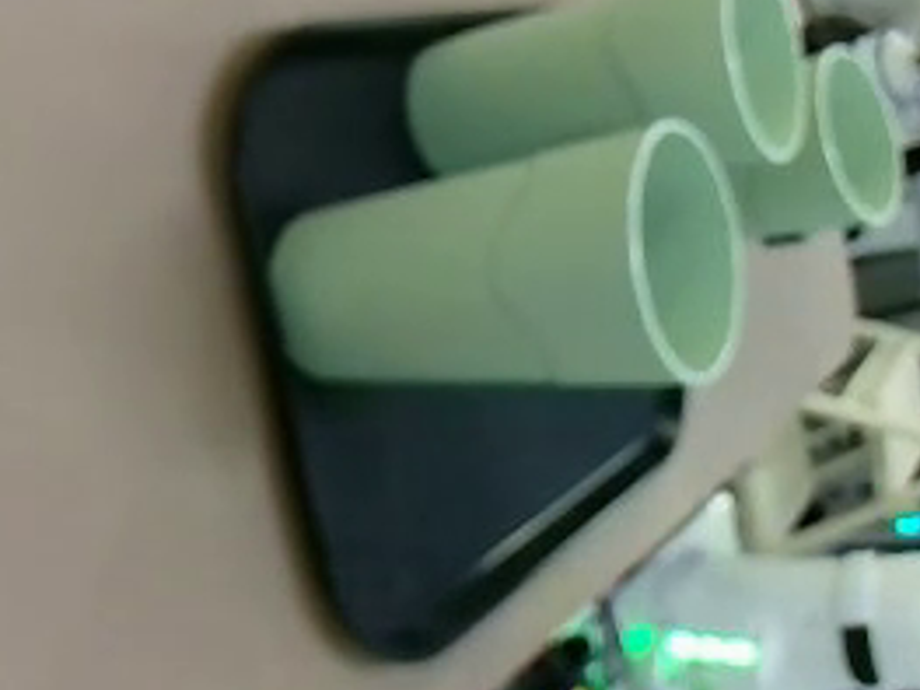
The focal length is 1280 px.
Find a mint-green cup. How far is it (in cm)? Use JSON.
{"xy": [578, 264], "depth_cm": 39.0}
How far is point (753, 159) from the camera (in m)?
0.490
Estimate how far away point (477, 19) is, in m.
0.605
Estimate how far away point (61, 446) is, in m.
0.387
